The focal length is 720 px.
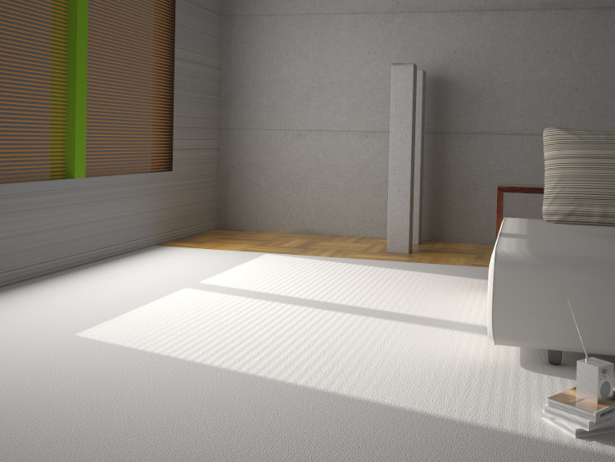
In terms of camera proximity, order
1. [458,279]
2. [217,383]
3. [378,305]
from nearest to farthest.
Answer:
[217,383] → [378,305] → [458,279]

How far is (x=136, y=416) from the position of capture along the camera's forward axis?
268cm

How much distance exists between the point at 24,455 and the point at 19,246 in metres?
2.81

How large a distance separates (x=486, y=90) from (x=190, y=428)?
5319 millimetres

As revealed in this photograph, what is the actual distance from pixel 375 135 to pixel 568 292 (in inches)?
173

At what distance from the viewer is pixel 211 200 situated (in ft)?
25.5

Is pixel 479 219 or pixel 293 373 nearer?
pixel 293 373

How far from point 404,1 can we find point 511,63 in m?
1.25

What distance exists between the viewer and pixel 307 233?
25.3ft

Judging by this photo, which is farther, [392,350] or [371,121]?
[371,121]

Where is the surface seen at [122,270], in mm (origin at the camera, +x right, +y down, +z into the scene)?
(-1356, 284, 5444)

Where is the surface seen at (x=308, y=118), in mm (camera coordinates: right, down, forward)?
(7, -1185, 7556)

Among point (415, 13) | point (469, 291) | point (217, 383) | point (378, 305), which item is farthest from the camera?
point (415, 13)

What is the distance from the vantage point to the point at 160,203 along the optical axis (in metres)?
6.71

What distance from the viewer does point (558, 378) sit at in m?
3.13

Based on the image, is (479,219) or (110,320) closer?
(110,320)

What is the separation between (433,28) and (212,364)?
489 cm

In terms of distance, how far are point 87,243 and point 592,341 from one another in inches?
152

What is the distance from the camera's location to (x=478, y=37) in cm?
695

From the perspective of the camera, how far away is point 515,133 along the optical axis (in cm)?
696

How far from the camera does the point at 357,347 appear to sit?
11.7ft

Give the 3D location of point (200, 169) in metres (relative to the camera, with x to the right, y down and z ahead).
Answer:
(-1.10, -0.63, 7.46)

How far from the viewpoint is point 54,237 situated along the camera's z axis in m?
5.27
